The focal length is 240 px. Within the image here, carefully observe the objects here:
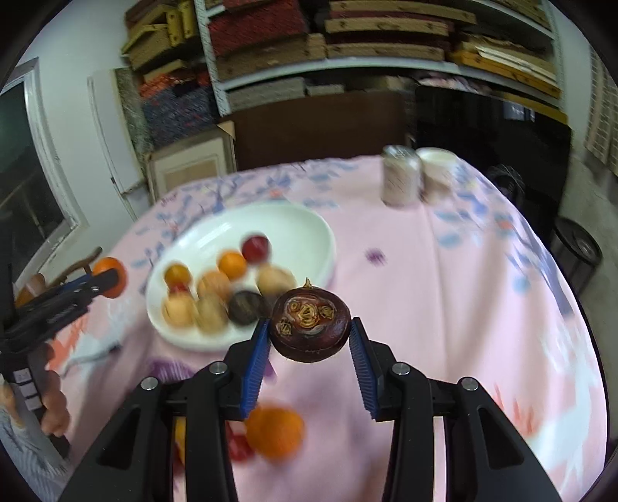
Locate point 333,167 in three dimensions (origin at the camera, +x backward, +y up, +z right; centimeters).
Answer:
(-50.6, 21.8, 5.1)

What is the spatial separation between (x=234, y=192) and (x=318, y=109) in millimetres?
698

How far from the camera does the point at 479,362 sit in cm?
15.9

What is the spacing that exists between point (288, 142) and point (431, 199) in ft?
2.833

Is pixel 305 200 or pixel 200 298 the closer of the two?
pixel 200 298

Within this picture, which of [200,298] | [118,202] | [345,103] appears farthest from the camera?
[118,202]

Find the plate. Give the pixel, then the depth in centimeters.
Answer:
[309,220], 32.3 centimeters

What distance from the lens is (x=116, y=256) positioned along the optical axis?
396mm

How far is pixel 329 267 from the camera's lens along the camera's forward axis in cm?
24.2

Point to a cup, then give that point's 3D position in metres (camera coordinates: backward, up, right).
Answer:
(438,170), at (-0.312, 0.146, 0.200)

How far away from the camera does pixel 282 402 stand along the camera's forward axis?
180mm

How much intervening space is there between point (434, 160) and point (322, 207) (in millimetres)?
204

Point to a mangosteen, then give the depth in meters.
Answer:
[310, 326], 0.109 meters

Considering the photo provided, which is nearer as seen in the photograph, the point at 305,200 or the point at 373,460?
the point at 373,460

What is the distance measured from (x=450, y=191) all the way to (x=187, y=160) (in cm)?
126.1

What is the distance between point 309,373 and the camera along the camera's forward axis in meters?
0.199

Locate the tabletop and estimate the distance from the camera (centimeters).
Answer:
[444, 309], 22.1 centimeters

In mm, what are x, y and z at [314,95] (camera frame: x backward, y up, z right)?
(-891, 774, 18)

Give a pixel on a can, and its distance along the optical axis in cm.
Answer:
(401,180), 33.1 cm

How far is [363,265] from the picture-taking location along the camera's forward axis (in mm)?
286

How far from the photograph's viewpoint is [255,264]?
0.961 ft

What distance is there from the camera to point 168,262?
0.312 meters
